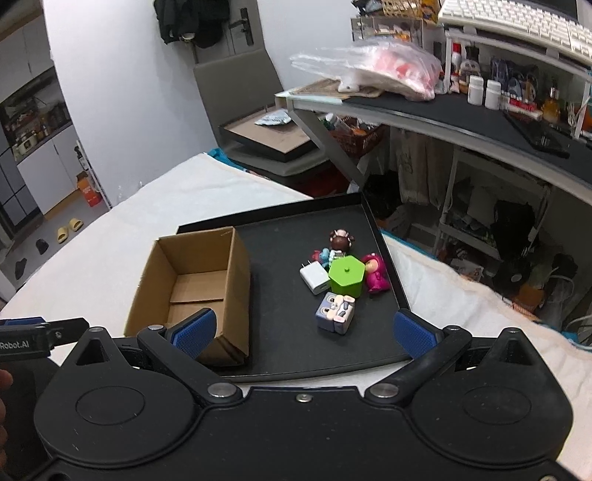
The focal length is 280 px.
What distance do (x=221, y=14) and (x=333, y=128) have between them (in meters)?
1.044

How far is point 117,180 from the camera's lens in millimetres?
1456

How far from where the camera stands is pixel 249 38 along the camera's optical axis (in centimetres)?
104.7

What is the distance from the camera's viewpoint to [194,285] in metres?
0.465

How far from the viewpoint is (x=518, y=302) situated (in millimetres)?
619

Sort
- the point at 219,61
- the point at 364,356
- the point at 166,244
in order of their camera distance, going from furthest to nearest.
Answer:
the point at 219,61, the point at 166,244, the point at 364,356

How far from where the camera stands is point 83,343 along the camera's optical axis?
66 mm

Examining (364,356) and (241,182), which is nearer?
(364,356)

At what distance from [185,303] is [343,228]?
32.2 cm

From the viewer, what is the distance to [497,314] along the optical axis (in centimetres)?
33.9

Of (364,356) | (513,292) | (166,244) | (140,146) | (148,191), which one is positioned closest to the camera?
(364,356)

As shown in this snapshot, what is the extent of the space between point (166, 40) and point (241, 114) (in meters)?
0.801

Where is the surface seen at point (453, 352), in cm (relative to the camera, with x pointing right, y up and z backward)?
(4.6, -3.3, -7.1)

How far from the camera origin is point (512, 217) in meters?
0.623

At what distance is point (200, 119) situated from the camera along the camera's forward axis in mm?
1701

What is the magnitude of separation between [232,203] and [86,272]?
440 millimetres

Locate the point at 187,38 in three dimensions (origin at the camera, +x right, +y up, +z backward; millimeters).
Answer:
(-626, 1103, -1081)

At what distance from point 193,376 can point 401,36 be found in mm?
738

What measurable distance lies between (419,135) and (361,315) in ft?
1.728

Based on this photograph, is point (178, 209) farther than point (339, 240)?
Yes

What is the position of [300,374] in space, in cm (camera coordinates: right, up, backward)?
(-0.4, -16.7, -32.5)

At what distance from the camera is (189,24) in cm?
100.4
